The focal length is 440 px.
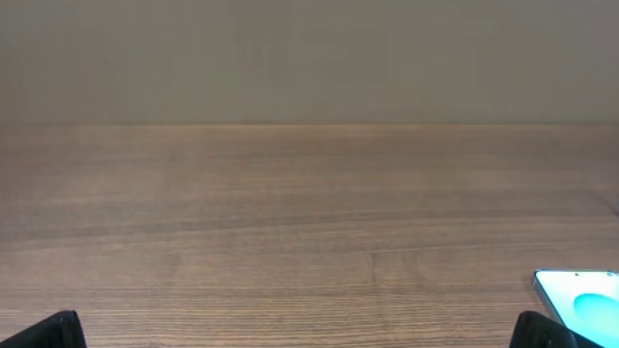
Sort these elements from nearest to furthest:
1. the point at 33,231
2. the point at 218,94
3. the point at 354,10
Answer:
the point at 33,231 < the point at 354,10 < the point at 218,94

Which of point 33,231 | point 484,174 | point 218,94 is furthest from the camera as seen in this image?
point 218,94

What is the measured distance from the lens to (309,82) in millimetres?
615

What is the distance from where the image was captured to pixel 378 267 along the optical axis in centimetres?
37.3

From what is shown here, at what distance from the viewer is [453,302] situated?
1.110ft

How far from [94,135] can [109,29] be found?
0.466 ft

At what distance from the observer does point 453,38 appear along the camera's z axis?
59.4 centimetres

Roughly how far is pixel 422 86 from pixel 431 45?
2.25 inches

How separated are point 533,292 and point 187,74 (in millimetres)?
484

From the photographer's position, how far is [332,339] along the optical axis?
0.31m

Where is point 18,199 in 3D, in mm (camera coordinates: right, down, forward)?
(-305, 26, 454)

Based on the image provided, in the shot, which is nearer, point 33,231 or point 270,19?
point 33,231

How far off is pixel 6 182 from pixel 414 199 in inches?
17.71

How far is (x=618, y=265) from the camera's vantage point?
37.9cm

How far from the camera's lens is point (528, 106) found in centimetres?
64.9

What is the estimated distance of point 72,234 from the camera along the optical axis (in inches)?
15.94

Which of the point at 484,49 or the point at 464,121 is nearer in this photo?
the point at 484,49

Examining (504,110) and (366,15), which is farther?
(504,110)

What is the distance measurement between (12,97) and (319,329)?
0.56 m

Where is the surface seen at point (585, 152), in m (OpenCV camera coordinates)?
(0.359, -0.027, 0.574)

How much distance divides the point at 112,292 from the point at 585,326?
0.35 m

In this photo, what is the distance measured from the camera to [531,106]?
649 millimetres

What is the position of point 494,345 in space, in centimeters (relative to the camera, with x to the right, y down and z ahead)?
(12.8, 11.9, 30.3)
